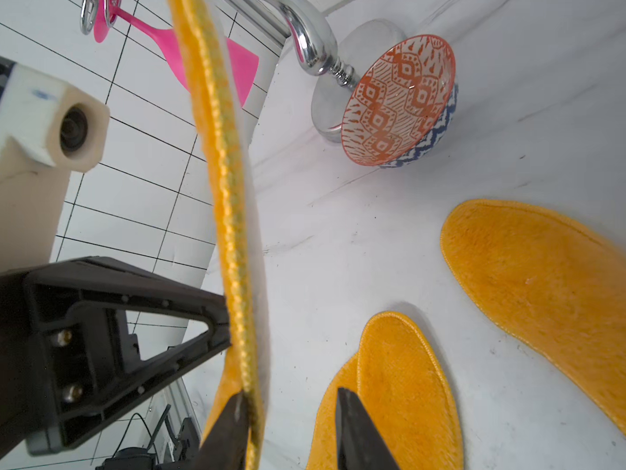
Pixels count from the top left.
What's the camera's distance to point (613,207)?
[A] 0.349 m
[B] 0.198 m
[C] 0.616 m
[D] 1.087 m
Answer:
B
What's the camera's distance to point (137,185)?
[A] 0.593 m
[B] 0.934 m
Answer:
A
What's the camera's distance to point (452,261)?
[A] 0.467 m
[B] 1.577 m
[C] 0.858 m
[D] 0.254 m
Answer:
D
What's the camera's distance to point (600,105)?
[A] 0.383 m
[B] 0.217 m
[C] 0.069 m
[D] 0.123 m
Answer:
B
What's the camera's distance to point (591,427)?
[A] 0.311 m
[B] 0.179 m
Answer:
B
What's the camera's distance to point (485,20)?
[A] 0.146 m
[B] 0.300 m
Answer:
B
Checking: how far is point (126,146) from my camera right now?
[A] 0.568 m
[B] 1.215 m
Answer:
A
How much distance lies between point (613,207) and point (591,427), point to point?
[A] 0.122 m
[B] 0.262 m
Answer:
A
